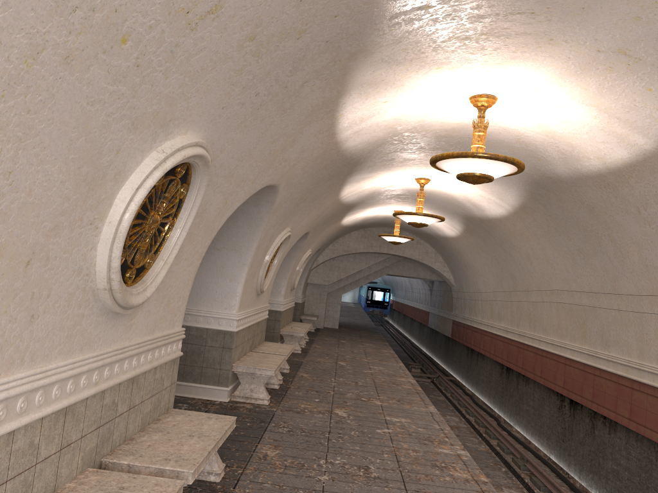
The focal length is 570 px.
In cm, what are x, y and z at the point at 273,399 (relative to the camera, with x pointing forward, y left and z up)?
(839, 82, -226)

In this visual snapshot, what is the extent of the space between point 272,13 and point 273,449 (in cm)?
447

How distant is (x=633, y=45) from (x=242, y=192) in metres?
3.55

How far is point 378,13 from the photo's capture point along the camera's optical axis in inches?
153

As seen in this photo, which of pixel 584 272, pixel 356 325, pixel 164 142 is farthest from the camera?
pixel 356 325

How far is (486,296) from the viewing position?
637 inches

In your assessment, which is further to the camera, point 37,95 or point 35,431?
point 35,431

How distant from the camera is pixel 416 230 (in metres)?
19.3

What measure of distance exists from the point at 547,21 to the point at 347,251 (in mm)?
16309

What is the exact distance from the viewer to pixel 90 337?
333 cm

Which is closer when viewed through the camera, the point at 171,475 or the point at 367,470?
the point at 171,475

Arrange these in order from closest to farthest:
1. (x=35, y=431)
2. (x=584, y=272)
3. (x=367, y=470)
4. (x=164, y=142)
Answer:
(x=35, y=431) < (x=164, y=142) < (x=367, y=470) < (x=584, y=272)

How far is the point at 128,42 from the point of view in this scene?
7.77ft

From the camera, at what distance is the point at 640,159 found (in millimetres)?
6041

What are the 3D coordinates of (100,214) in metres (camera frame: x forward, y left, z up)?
(3.00, 1.20, 0.17)

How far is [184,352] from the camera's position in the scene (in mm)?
7965

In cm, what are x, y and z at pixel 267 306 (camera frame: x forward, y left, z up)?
(1109, 119, -117)

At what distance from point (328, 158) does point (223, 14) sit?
4.59m

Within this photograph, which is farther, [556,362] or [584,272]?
[556,362]

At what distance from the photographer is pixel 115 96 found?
2551 mm

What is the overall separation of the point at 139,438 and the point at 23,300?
2033 millimetres

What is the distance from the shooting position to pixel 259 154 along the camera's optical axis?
16.8 feet

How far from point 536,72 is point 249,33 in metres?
3.27
